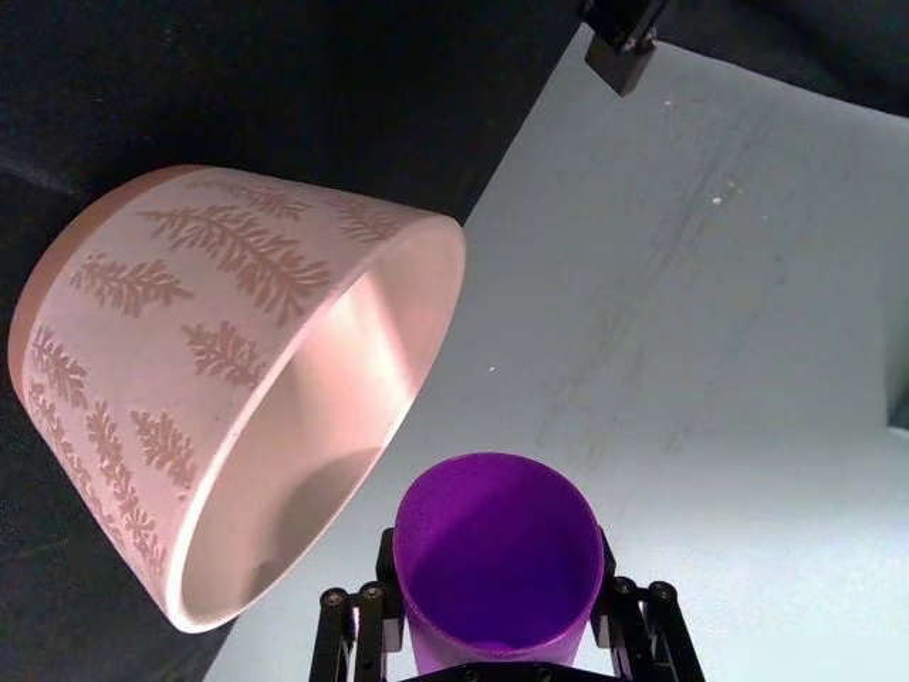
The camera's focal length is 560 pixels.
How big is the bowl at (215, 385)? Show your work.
Real size ≈ 9.9 cm
Opposite edges: (90, 509), (344, 192)
Size in the image = √((344 - 90)² + (509 - 192)²) = 406 px
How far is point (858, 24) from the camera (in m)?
0.576
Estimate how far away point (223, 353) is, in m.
0.110
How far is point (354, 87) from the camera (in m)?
0.224
